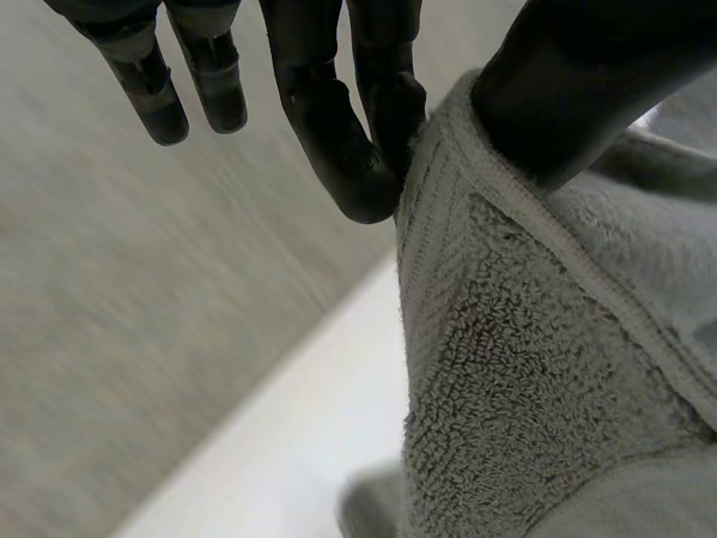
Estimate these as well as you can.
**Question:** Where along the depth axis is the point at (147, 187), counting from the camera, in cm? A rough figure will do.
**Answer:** Roughly 65 centimeters

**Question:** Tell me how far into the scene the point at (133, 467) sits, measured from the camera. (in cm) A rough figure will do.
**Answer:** Roughly 65 centimeters

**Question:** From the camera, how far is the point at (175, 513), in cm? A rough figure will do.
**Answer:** Roughly 59 centimeters

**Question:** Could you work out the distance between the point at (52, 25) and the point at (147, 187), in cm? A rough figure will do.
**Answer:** Roughly 22 centimeters

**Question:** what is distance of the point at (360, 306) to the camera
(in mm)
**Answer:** Roughly 760 millimeters

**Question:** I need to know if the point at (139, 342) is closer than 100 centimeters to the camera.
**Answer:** Yes

